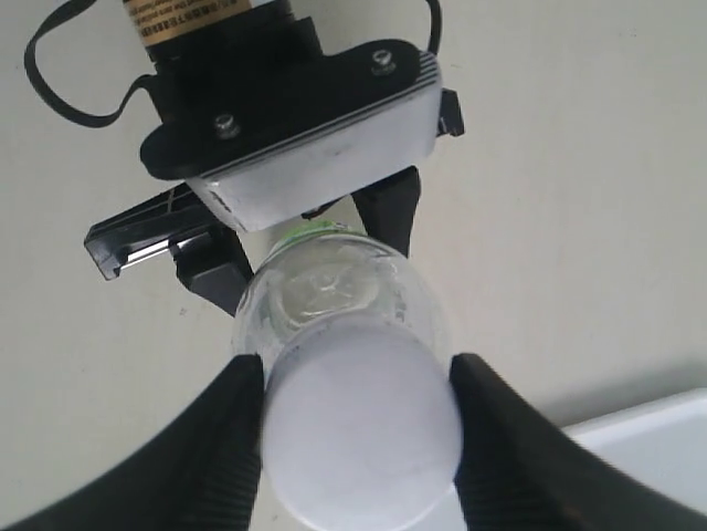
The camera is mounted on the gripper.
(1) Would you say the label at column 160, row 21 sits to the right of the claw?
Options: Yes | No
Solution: No
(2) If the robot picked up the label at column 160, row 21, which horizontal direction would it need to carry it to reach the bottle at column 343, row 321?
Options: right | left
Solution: right
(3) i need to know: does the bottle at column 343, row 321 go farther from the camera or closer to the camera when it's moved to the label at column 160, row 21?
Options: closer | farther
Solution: farther
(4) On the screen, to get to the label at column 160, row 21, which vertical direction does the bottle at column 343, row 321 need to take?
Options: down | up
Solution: up
